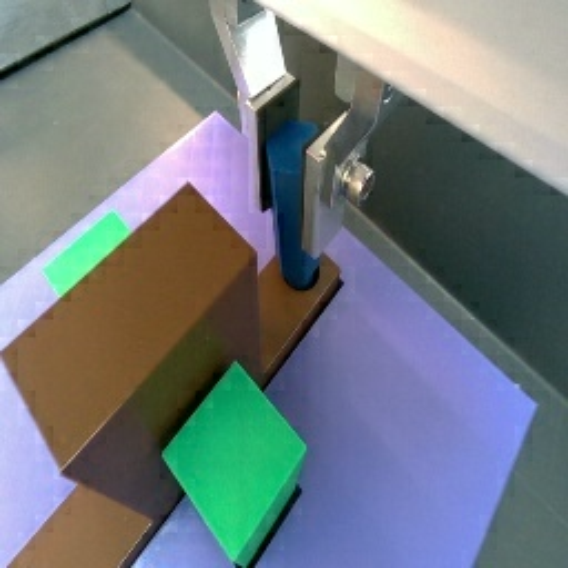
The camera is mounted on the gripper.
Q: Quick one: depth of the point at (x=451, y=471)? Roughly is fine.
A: 15 cm
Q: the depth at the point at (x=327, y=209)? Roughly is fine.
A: 13 cm
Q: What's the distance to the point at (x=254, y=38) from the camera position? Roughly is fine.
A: 12 cm
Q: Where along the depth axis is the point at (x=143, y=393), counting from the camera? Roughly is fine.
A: 8 cm
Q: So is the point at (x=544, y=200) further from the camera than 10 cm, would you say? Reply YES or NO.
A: YES
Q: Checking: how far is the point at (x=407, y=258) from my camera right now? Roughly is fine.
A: 26 cm
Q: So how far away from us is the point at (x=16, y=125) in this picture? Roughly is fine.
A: 31 cm
